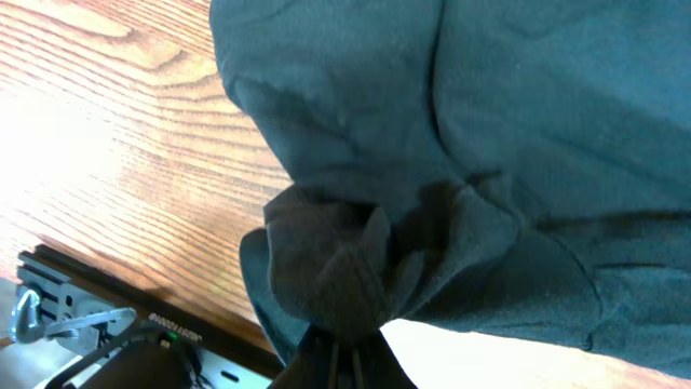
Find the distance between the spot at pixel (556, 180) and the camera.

19.3 centimetres

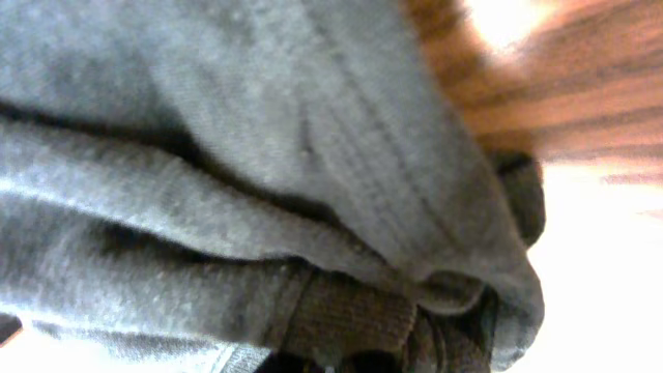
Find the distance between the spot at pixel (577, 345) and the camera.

9.0 centimetres

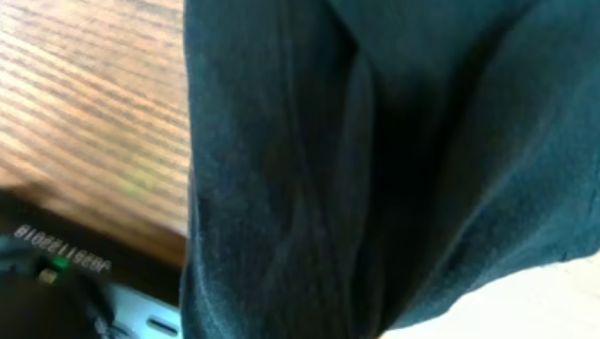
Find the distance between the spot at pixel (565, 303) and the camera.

19.8 centimetres

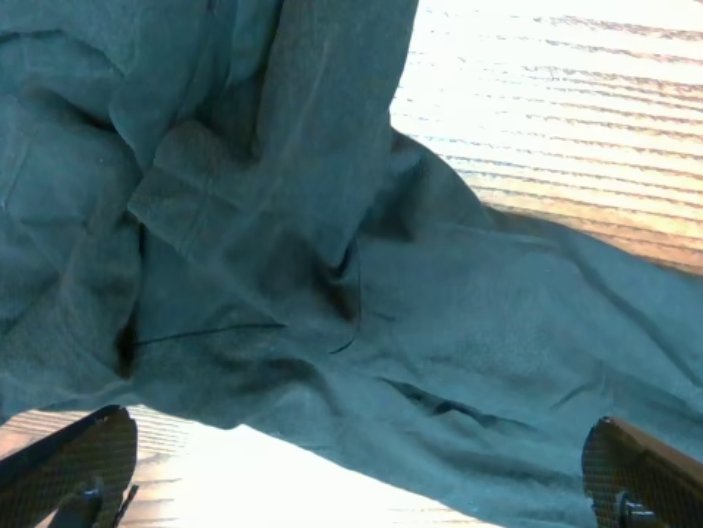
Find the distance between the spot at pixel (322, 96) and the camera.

19.2 centimetres

